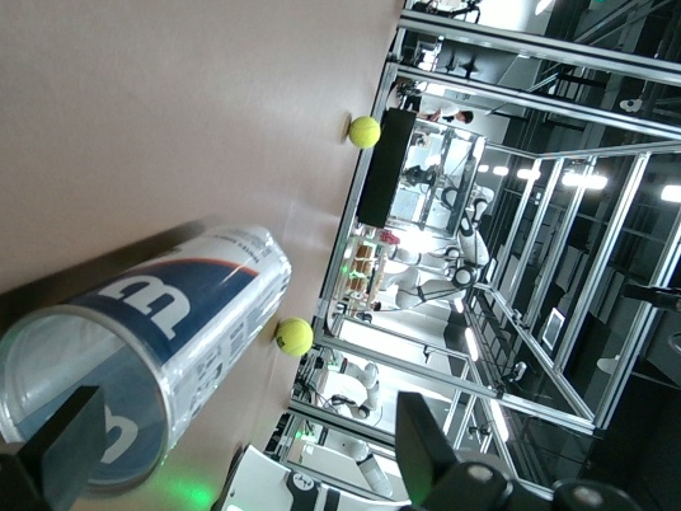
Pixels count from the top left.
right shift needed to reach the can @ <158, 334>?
no

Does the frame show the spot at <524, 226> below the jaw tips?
no

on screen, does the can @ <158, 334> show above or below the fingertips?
above

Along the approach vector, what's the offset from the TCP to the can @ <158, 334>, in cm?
approx. 4.0 cm

